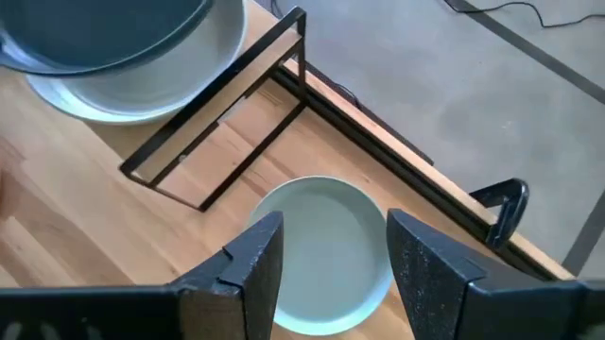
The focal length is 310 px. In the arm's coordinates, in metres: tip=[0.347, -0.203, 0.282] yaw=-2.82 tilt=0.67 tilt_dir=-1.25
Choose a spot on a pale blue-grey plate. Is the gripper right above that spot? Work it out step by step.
Pale blue-grey plate: pixel (317, 250)
Where the gripper would land: (316, 256)
Error right in the picture ~ 0.001 m
Error up in the picture ~ 0.007 m
Picture right, in the arm's axes = (cos(yaw), sin(yaw)) = (cos(-2.82), sin(-2.82)) = (-0.949, -0.316)
Picture up, in the arm's axes = (-sin(yaw), cos(yaw)) = (0.316, -0.949)
Move = error right * picture right + error up * picture up = 0.001 * (-0.949, -0.316) + 0.007 * (0.316, -0.949) = (0.001, -0.007) m
Goal = tip + move = (0.347, -0.203) + (0.001, -0.007) = (0.348, -0.210) m
Distance to move = sqrt(0.001**2 + (-0.007)**2) = 0.007 m
Lined up (within 0.02 m)? 0.007 < 0.02, so yes
